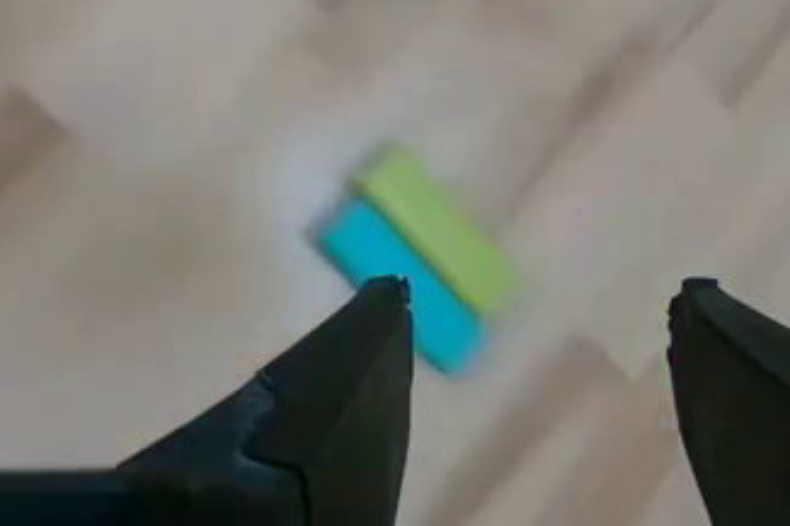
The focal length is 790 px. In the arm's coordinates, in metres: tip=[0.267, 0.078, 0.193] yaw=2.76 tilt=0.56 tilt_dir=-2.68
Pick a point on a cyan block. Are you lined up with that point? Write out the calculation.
Cyan block: at (371, 253)
Going straight down, the gripper lands at: (297, 256)
Gap right in the image: about 0.027 m
Gap up in the image: about 0.001 m
Image right, in the arm's axes = (cos(yaw), sin(yaw)) = (cos(2.76), sin(2.76)) = (-0.928, 0.372)
Image up, in the arm's axes = (-sin(yaw), cos(yaw)) = (-0.372, -0.928)
Move = gap right * image right + gap up * image up = 0.027 * (-0.928, 0.372) + 0.001 * (-0.372, -0.928) = (-0.025, 0.009) m
Goal = tip + move = (0.267, 0.078) + (-0.025, 0.009) = (0.242, 0.087) m
Distance to move = sqrt((-0.025)^2 + 0.009^2) = 0.027 m
Lined up (within 0.02 m)? 0.027 >= 0.02, so no
